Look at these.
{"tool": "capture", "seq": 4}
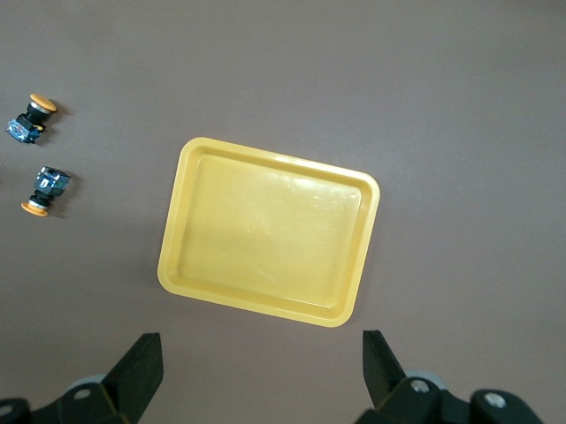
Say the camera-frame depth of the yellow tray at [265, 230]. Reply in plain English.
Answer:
From the look of it, the yellow tray at [265, 230] is 585 millimeters from the camera.
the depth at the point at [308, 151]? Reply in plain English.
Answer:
The distance between the lens and the point at [308, 151] is 577 millimeters.
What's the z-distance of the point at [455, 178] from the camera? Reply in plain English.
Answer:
Measured from the camera, the point at [455, 178] is 577 millimeters away.
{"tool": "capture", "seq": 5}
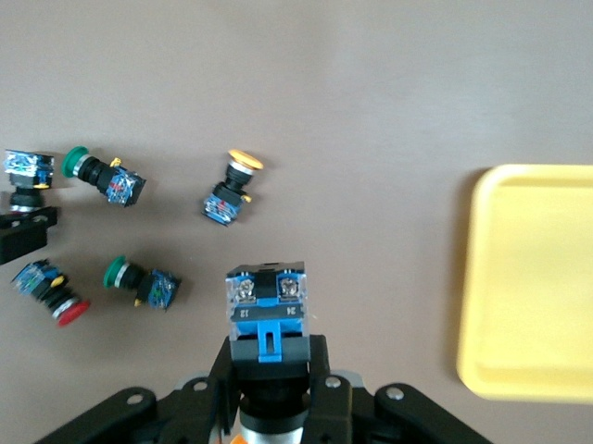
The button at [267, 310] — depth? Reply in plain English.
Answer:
In camera coordinates, the button at [267, 310] has a depth of 125 millimeters.
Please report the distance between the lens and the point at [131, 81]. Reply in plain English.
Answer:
The point at [131, 81] is at a depth of 392 millimeters.
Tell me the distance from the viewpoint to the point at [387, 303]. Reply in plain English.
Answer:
The point at [387, 303] has a depth from the camera of 421 millimeters.
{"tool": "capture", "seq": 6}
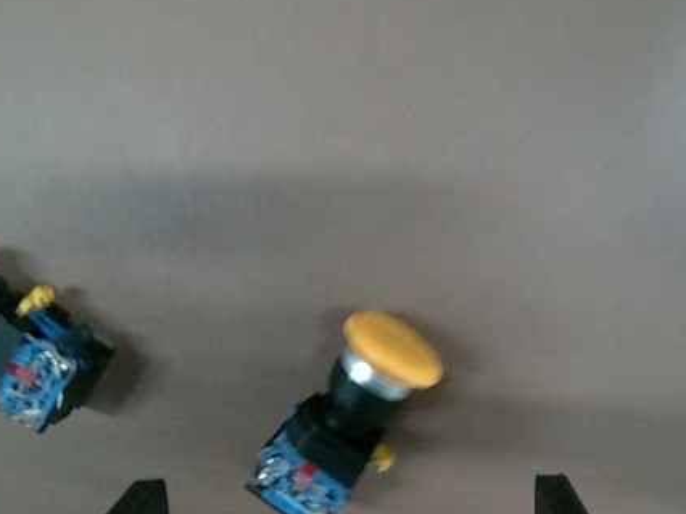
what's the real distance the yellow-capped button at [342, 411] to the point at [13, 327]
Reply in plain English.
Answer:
The 3D distance between the yellow-capped button at [342, 411] and the point at [13, 327] comes to 129 millimeters.
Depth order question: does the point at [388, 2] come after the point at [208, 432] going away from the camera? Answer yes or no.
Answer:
No
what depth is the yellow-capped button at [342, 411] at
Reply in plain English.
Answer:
The yellow-capped button at [342, 411] lies at roughly 220 millimeters from the camera.
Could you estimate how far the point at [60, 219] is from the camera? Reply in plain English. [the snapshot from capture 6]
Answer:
The point at [60, 219] lies at roughly 269 millimeters from the camera.
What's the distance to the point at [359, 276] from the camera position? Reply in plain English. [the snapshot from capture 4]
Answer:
Relative to the camera, the point at [359, 276] sits at a depth of 563 millimeters.
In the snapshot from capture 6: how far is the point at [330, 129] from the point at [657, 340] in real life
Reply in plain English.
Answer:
The distance separating the point at [657, 340] and the point at [330, 129] is roughly 144 millimeters.
